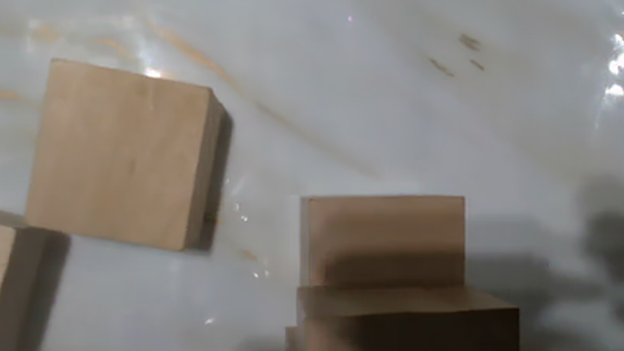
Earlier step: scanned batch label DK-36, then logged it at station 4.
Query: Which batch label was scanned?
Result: The scanned batch label was DK-36.
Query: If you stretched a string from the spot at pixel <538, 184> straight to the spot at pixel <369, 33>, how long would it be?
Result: around 10.2 centimeters
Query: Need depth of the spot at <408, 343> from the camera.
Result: around 18.5 centimeters
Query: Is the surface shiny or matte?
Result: The surface is shiny.
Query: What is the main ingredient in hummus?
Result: chickpeas
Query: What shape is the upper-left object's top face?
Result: roughly square
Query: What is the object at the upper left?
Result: It is a wooden block.
